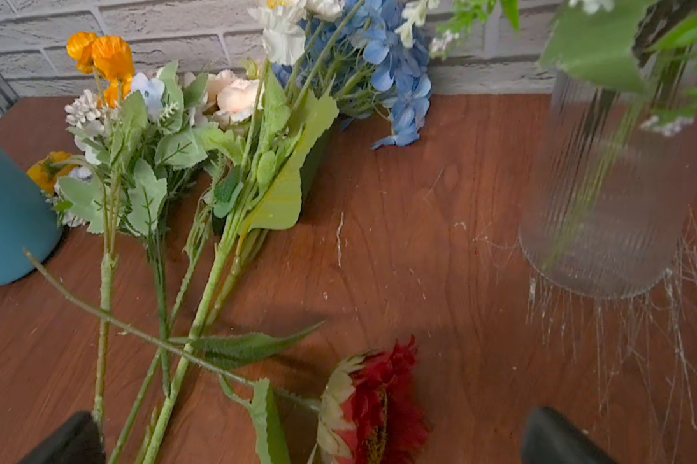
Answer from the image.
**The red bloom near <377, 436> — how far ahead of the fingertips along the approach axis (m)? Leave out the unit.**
0.080

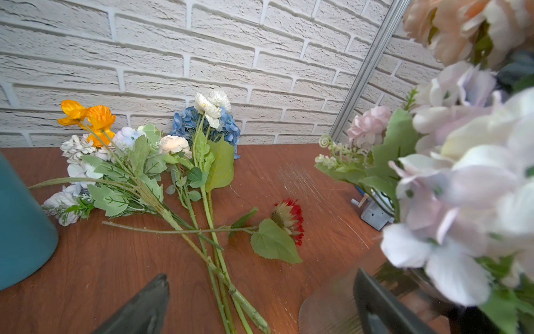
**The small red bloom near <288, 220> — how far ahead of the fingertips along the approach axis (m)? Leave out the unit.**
0.206

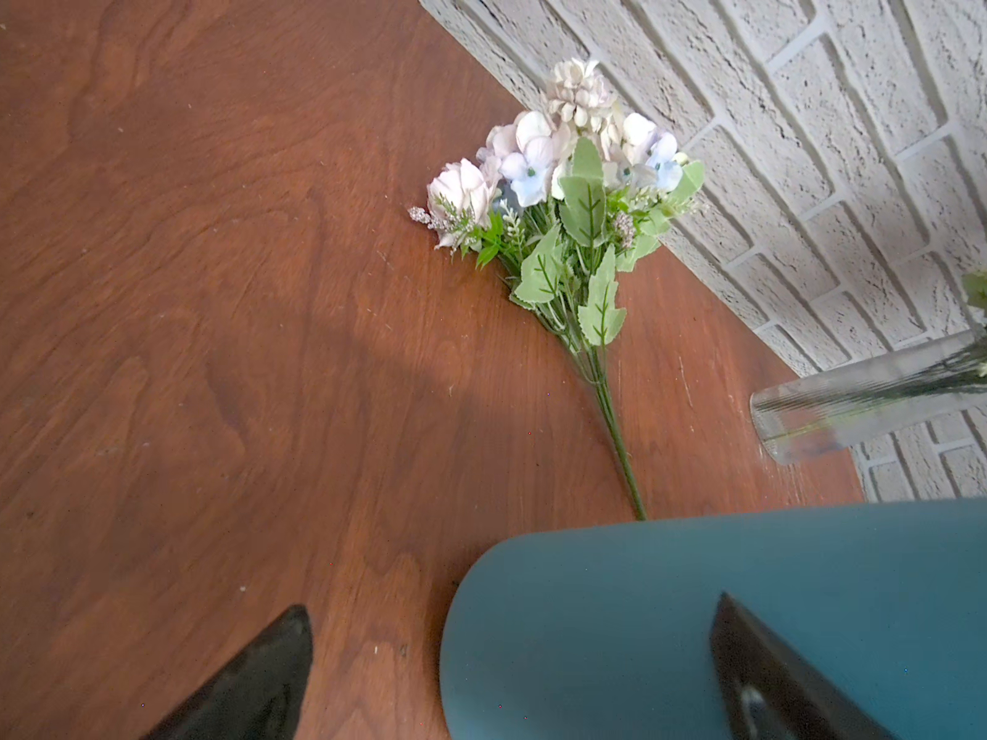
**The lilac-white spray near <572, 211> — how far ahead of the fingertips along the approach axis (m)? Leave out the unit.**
0.222

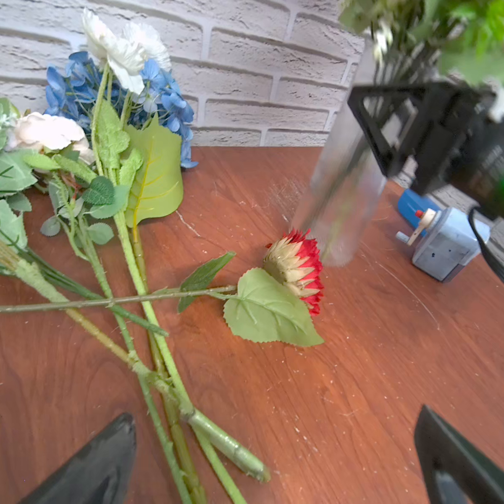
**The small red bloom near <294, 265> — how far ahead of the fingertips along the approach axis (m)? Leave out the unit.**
0.176

